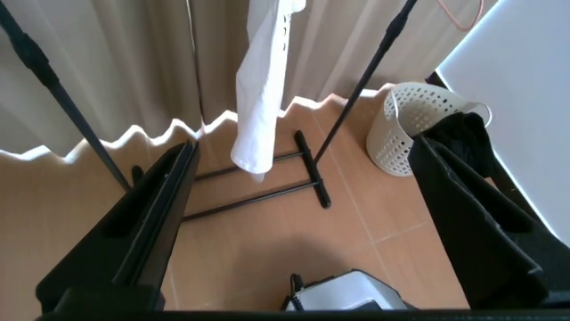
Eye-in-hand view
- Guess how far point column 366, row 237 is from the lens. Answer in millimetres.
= 1260
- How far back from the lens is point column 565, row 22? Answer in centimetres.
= 108.1
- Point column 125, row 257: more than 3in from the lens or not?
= Yes
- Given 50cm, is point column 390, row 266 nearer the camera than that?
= No
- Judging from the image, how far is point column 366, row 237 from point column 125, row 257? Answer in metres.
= 1.255
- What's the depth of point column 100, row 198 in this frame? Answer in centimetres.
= 114.4
